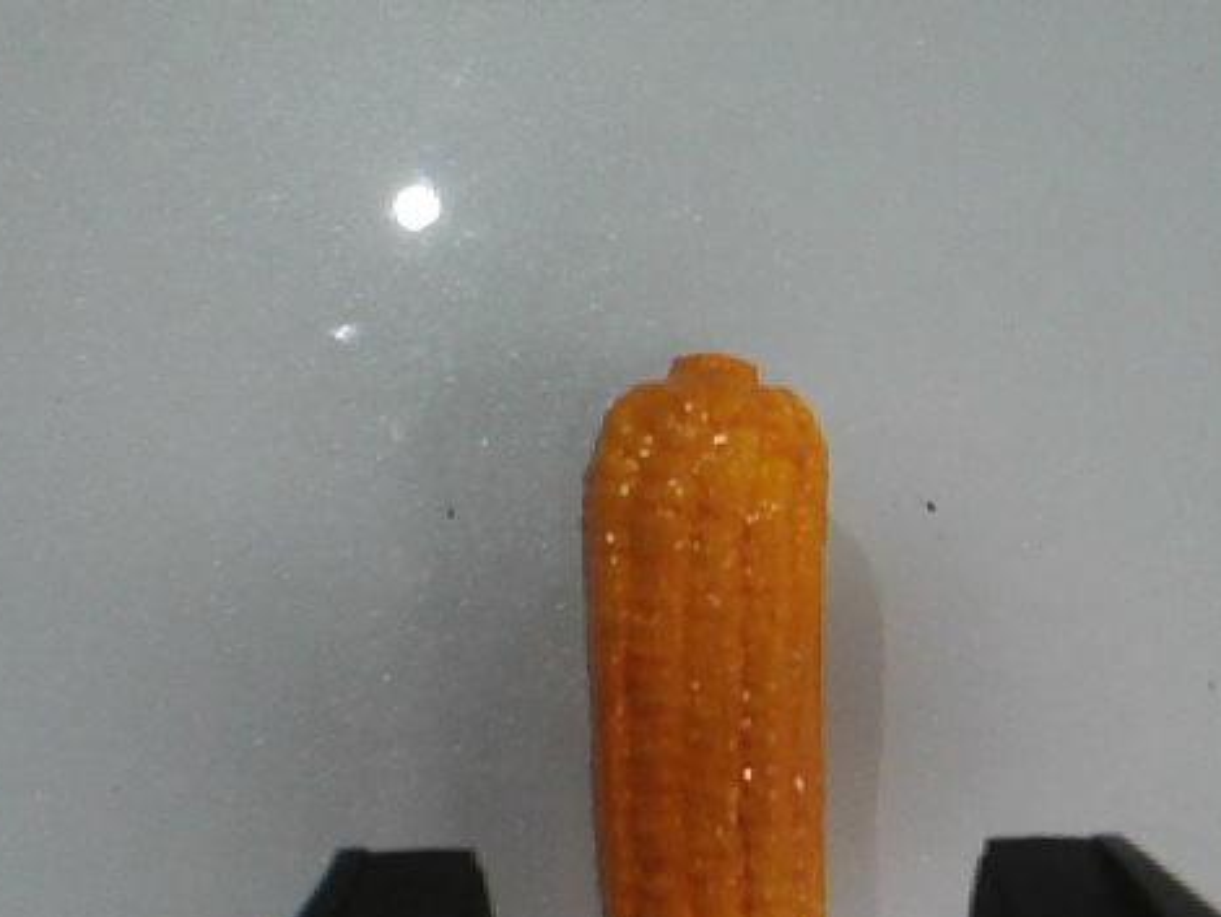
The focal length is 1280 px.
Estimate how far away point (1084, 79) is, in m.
0.283
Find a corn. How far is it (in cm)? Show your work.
Position in the image: (705, 474)
Endpoints: (596, 755), (822, 755)
Apparent span = 822 - 596 = 226 px
Real span ≈ 3.9 cm
Depth = focal length × real span / apparent span = 1280 × 3.9 / 226 = 22.1 cm
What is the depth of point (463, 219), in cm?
28.0
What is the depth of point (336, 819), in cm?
25.5
